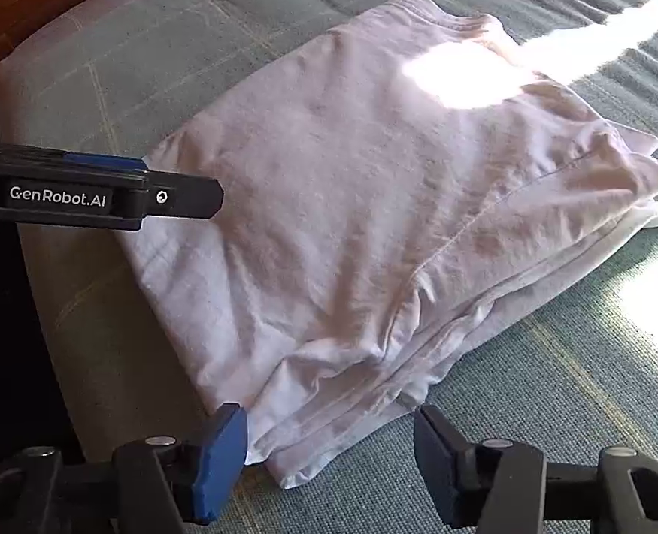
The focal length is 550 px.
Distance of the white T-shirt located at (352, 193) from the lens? 27.6 cm
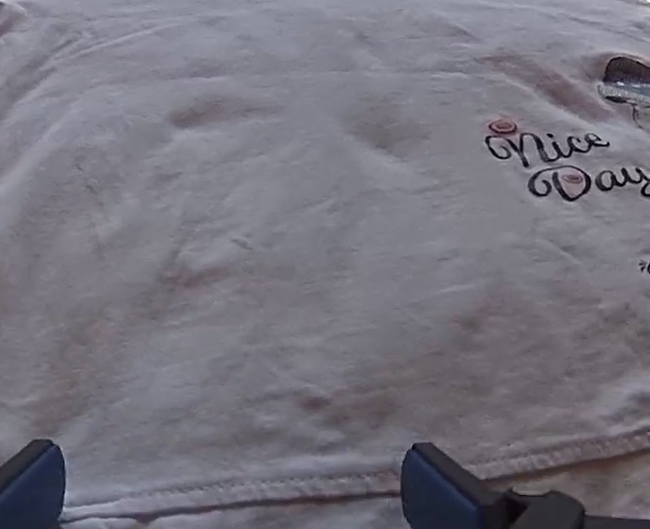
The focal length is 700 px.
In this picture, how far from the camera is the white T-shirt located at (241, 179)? 24.4 cm
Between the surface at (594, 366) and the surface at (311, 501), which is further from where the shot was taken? the surface at (594, 366)
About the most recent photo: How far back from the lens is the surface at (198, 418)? 17.3 cm
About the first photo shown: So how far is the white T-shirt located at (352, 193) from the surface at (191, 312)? 9.8 cm
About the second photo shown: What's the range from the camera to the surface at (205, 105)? 27.3 cm
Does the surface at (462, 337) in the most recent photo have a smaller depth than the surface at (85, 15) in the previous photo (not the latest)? yes
